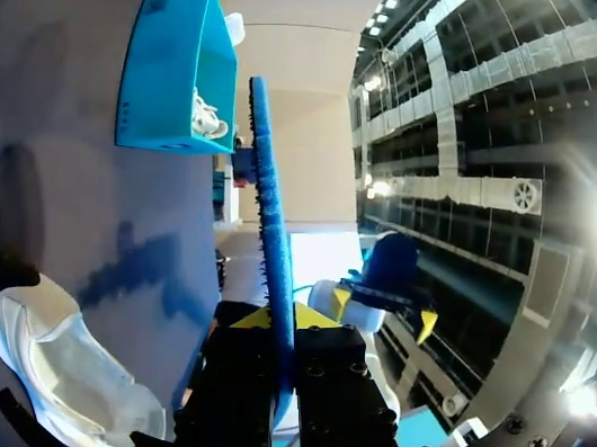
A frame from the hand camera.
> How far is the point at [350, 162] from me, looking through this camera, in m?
about 2.501 meters
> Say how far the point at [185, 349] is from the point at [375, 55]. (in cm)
about 792.6 centimeters
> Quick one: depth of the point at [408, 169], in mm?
about 5697 millimeters
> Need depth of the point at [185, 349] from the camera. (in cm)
about 56.6 centimeters
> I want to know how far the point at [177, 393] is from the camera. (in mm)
about 449 millimeters
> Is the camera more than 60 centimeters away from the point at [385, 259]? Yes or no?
no
